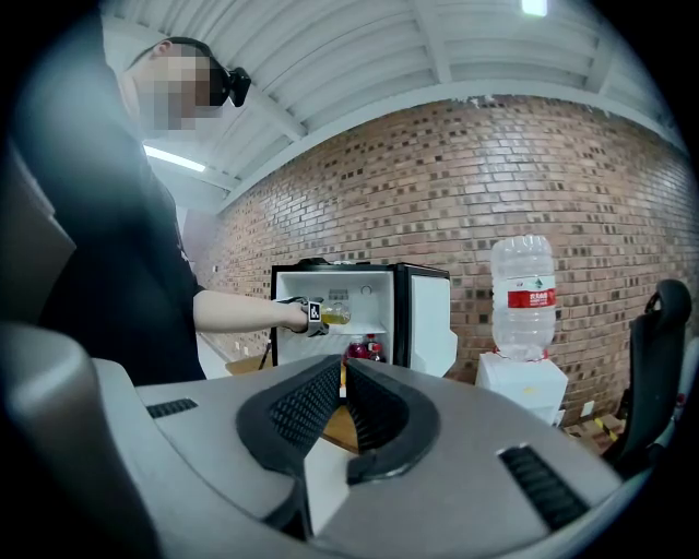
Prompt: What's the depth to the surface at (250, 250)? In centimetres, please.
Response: 183.4 centimetres

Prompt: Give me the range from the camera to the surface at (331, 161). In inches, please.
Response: 49.0 inches

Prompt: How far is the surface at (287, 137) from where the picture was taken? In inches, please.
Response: 62.8 inches

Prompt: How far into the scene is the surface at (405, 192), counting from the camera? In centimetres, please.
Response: 91.9 centimetres

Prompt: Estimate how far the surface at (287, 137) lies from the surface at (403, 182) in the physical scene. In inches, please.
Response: 67.2 inches

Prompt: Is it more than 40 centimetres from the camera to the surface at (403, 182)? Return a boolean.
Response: true

